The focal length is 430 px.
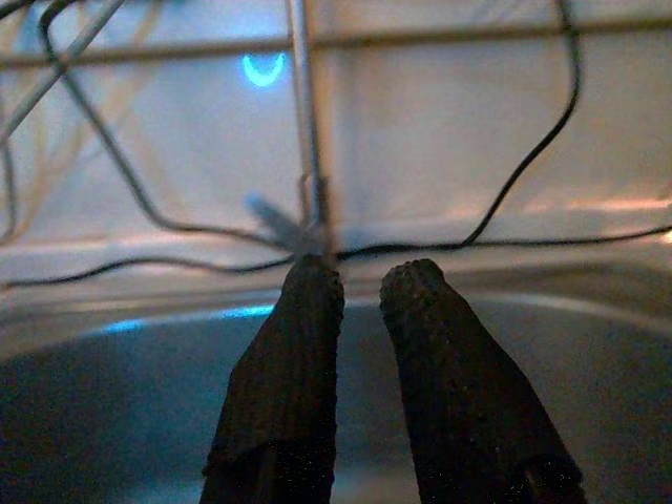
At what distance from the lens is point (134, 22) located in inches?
13.00

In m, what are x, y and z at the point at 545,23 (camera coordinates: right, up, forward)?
(0.175, 0.186, 0.351)

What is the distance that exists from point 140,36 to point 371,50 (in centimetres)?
19.0

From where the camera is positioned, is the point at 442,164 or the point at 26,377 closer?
the point at 26,377

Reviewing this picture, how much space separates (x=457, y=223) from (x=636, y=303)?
0.163 metres

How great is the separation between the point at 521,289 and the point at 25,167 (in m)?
0.436

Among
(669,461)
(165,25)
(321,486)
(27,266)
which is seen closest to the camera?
(321,486)

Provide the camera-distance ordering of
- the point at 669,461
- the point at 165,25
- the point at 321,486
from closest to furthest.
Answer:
1. the point at 321,486
2. the point at 669,461
3. the point at 165,25

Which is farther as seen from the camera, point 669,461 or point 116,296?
point 116,296

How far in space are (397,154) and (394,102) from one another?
47 mm

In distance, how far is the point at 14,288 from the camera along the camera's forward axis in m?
0.393

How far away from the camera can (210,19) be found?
33.7 centimetres

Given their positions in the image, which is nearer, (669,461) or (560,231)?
(669,461)

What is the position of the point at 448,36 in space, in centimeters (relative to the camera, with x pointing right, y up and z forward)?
(9.7, 18.1, 36.2)

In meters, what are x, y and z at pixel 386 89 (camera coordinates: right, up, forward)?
(0.045, 0.140, 0.377)

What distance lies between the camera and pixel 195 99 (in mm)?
366

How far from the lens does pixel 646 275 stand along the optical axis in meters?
0.326

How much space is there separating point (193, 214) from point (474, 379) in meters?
0.371

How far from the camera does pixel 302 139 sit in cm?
33.2

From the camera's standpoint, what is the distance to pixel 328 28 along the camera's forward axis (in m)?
0.342

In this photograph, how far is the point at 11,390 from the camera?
275 mm

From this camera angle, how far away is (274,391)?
0.062m

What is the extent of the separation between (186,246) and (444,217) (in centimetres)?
25.1
